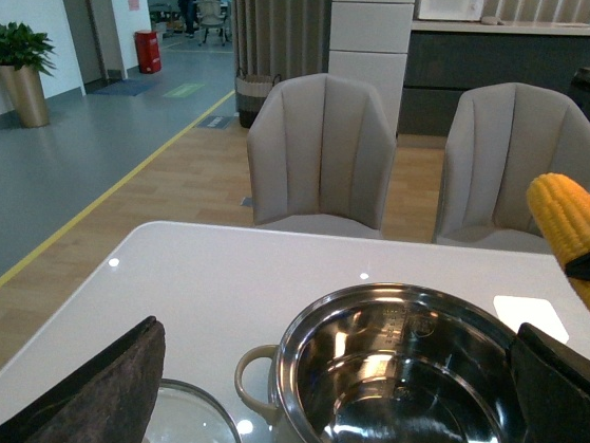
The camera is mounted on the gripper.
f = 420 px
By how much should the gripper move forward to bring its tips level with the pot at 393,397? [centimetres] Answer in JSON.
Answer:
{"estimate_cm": 23.0}
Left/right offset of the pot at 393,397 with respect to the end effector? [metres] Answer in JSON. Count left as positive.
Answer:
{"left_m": -0.095}
